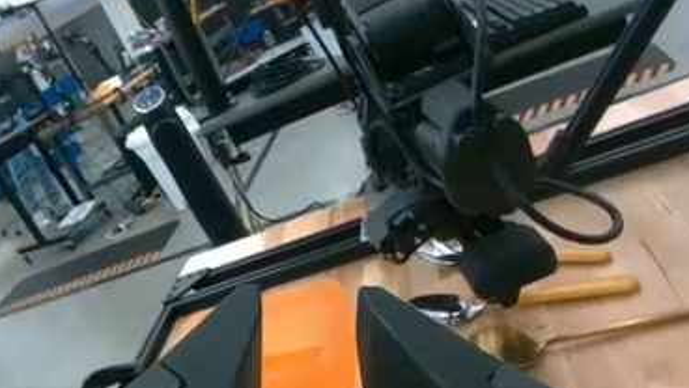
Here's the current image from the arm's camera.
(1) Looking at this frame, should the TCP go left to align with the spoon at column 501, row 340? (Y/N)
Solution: N
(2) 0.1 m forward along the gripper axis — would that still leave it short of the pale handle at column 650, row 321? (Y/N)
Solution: Y
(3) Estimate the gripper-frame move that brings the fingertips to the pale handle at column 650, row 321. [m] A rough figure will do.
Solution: It's 0.28 m right, 0.18 m down and 0.30 m forward in the gripper's frame.
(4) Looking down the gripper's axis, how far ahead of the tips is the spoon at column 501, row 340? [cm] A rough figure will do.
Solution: I'd say 33 cm.
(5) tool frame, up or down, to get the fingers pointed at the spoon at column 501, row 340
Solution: To aim directly at the spoon at column 501, row 340, the end effector must shift, in its own frame, down.
